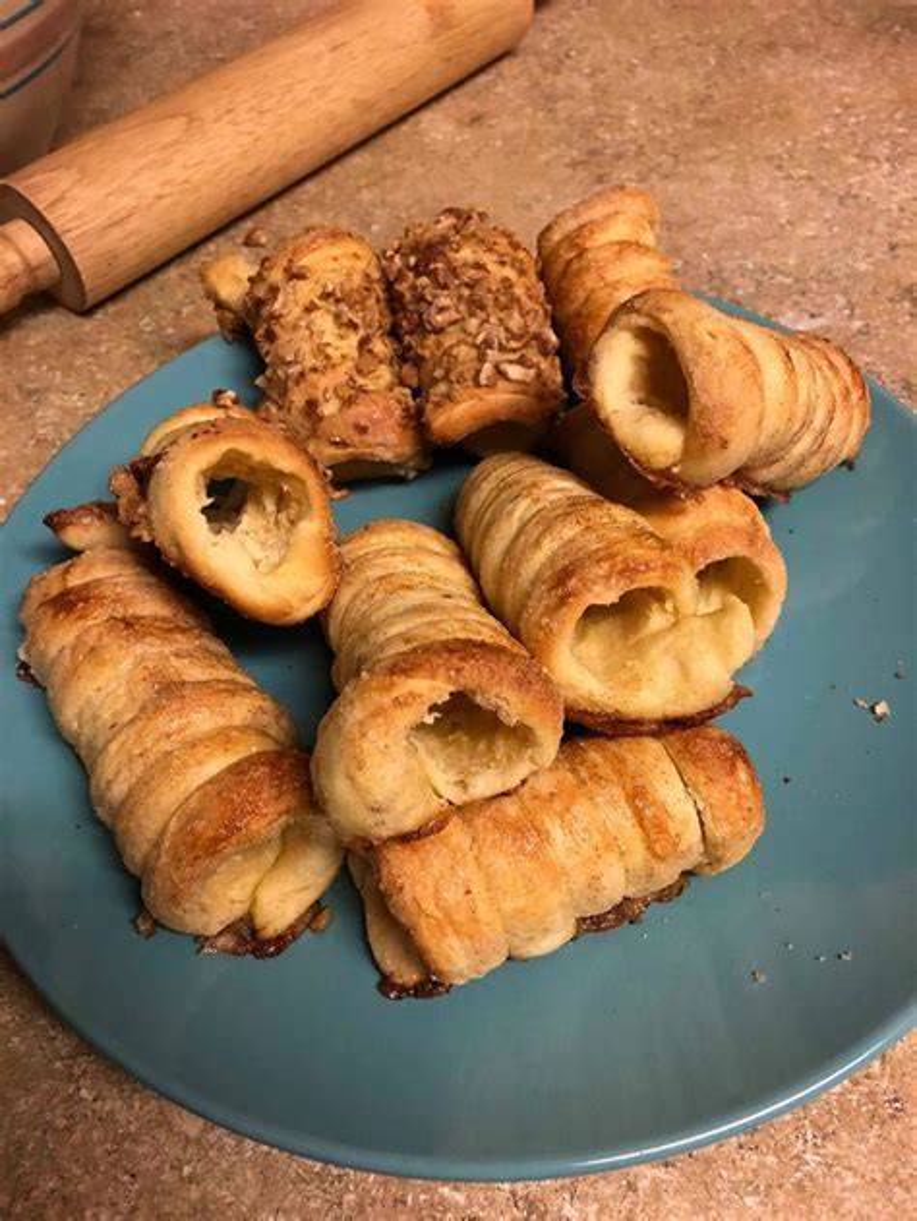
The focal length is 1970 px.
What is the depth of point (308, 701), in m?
0.517
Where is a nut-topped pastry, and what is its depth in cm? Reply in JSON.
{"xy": [325, 351], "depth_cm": 56.1}
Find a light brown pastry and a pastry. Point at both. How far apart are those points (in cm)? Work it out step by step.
Light brown pastry: at (177, 751), depth ≈ 46.3 cm
Pastry: at (560, 854), depth ≈ 45.0 cm
Offset across the image ≈ 9.2 cm
Depth offset = 46.3 - 45.0 = 1.3 cm
Distance = sqrt(offset across the image^2 + depth offset^2) = sqrt(9.2^2 + 1.3^2) = 9.3 cm
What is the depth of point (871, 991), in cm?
45.1
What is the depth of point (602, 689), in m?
0.468
